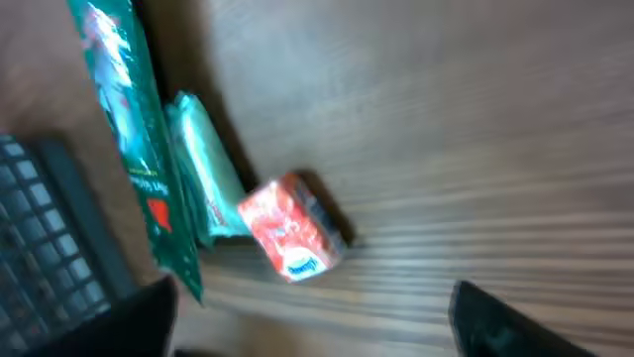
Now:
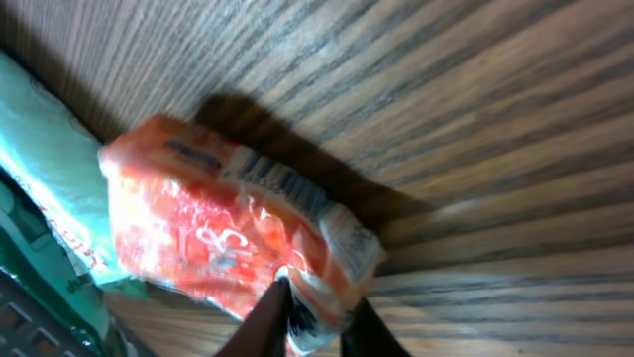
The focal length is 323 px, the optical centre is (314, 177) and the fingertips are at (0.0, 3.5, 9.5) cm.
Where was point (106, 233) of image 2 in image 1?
[232, 213]
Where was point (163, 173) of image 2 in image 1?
[290, 196]
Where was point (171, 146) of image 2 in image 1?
[296, 187]
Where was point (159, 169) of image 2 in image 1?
[289, 194]
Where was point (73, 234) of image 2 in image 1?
[217, 209]
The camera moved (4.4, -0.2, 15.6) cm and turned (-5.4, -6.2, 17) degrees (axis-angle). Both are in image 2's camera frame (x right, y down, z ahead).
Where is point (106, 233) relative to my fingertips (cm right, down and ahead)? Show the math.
Same point in image 1: (232, 213)
Lens distortion: small
Without the rotation = (232, 213) rotated by (5.4, 6.2, -17) degrees = (278, 199)
Disparity in x = 278 - 106 = 172 px
Pixels from centre = 278 - 314 = -36 px
Depth = (focal length * move right - pixels from centre * move ahead) / disparity = (323 * 4.4 - (-36) * 15.6) / 172 = (1421.2 - (-561.6)) / 172 = 1982.8 / 172 = 11.5 cm
Right of the camera = (x - centre x) * depth / focal length = (106 - 314) * 11.5 / 323 = -7.4 cm
Down from the camera = (y - centre y) * depth / focal length = (233 - 177) * 11.5 / 323 = 2.0 cm
From the fingertips = (right, down, depth) - fingertips = (-7.4, 2.0, 11.5) - (0.0, 3.5, 9.5) = (-7.4, -1.5, 2.0) cm
Would the fingertips close on that exact spot? no
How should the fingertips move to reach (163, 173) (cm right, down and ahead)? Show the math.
Same point in image 1: (290, 196)
Lens distortion: small
Without the rotation = (290, 196) rotated by (5.4, 6.2, -17) degrees = (327, 167)
Disparity in x = 327 - 163 = 164 px
Pixels from centre = 327 - 314 = 13 px
Depth = (focal length * move right - pixels from centre * move ahead) / disparity = (323 * 4.4 - 13 * 15.6) / 164 = (1421.2 - 202.8) / 164 = 1218.4 / 164 = 7.4 cm
Right of the camera = (x - centre x) * depth / focal length = (163 - 314) * 7.4 / 323 = -3.5 cm
Down from the camera = (y - centre y) * depth / focal length = (173 - 177) * 7.4 / 323 = -0.1 cm
From the fingertips = (right, down, depth) - fingertips = (-3.5, -0.1, 7.4) - (0.0, 3.5, 9.5) = (-3.5, -3.6, -2.1) cm
Would the fingertips close on that exact spot? no
